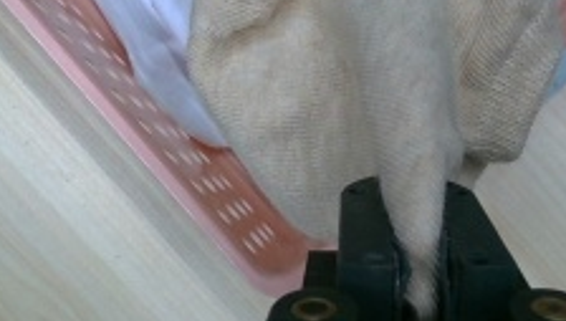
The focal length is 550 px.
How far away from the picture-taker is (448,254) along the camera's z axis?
8.1 centimetres

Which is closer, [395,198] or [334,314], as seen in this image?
[334,314]

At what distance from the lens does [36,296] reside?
0.291m

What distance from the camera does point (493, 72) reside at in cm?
10.6

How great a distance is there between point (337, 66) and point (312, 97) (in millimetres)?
11

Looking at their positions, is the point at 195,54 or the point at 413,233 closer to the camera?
the point at 413,233

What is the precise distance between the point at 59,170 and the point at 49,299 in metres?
0.065

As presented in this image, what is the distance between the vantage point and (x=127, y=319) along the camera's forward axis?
28.6 cm

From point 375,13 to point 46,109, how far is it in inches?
9.35

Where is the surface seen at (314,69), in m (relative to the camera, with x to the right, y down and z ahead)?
(0.007, -0.020, 0.122)

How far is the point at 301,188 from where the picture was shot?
141mm

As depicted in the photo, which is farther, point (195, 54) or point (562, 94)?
point (562, 94)

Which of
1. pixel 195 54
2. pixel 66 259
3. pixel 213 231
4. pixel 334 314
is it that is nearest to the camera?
pixel 334 314

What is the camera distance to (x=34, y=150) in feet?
0.961

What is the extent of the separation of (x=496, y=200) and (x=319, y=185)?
0.167 m

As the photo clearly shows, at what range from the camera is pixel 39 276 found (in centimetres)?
29.1

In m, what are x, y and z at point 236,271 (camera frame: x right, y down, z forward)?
(-0.023, 0.057, 0.282)

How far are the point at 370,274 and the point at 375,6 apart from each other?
0.047m

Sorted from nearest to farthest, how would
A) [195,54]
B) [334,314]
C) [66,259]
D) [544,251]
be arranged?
[334,314]
[195,54]
[544,251]
[66,259]

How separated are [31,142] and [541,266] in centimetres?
26.7

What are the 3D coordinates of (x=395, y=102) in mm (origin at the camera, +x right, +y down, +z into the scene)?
(19, -10, 92)

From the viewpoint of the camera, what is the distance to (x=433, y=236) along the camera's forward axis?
86 millimetres

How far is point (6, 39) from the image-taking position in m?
0.295
